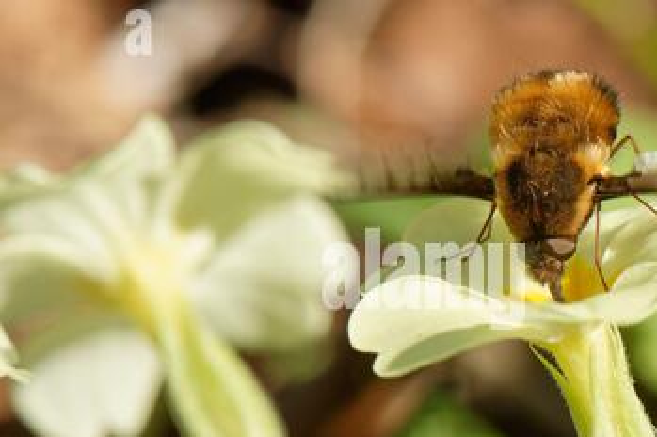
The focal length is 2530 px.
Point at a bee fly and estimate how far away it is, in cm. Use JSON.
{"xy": [554, 168], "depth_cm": 12.4}
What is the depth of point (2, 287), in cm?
15.3
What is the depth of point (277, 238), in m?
0.174
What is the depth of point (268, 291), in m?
0.178
